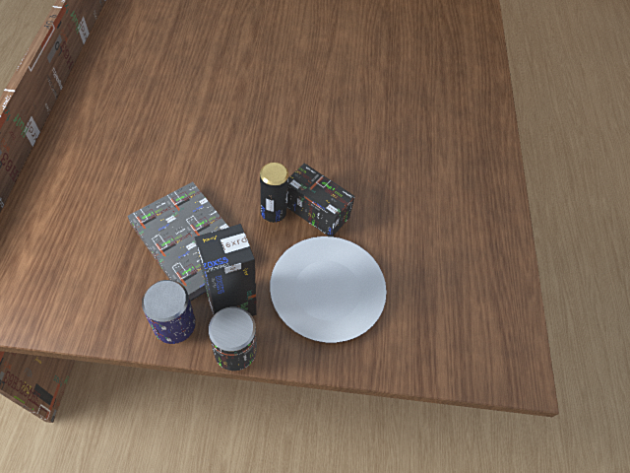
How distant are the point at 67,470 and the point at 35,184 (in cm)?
76.4

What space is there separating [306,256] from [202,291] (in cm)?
20.8

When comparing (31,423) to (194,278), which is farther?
(31,423)

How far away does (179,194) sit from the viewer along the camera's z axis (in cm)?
105.1

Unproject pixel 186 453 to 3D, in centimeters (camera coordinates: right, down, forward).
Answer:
(-34.1, 57.6, 139.7)

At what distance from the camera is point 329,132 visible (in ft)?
3.965

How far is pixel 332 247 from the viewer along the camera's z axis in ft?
3.395

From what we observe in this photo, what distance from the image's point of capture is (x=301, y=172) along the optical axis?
3.418 ft

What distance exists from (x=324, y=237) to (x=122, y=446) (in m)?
0.842

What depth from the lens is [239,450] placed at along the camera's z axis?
1411mm

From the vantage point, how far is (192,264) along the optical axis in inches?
38.30

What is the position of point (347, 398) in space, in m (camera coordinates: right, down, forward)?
(0.094, 0.464, 1.507)

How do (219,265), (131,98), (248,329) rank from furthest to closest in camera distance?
(131,98) > (248,329) > (219,265)

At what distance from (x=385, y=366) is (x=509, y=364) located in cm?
22.8

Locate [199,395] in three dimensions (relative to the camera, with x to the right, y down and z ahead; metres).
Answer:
(-0.325, 0.446, 1.477)

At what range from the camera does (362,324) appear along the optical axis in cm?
95.3

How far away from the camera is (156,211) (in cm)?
102.6

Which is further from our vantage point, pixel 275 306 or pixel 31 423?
pixel 31 423

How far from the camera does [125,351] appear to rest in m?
0.908

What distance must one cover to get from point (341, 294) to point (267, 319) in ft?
0.482

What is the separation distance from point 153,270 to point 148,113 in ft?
1.323

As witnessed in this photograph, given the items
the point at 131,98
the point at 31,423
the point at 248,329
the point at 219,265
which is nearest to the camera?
the point at 219,265

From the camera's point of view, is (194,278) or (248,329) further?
(194,278)
